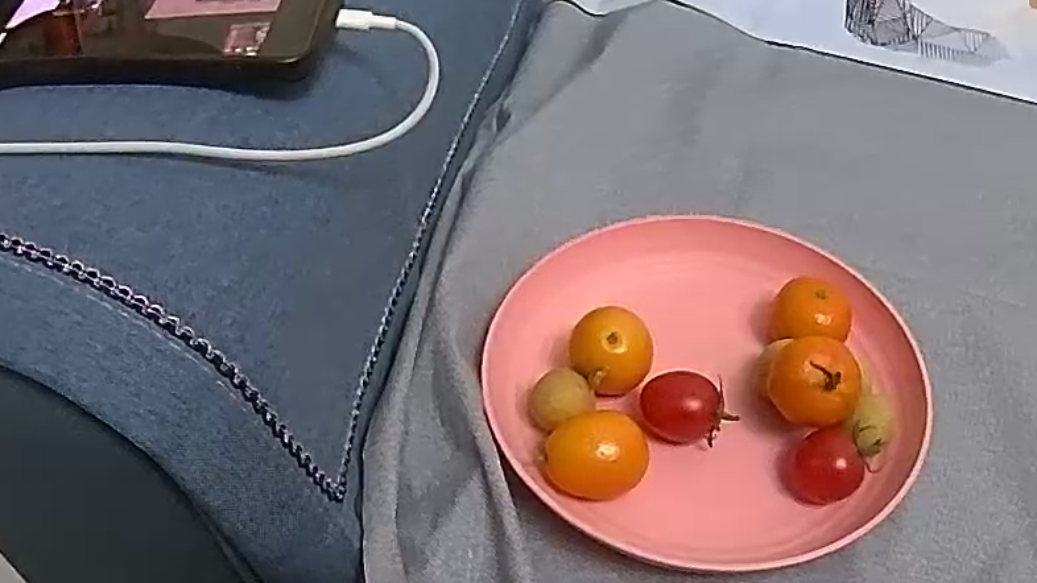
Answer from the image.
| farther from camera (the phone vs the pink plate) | the pink plate |
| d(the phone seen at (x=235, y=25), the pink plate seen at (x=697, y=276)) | 251 mm |
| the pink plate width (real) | 200 mm |
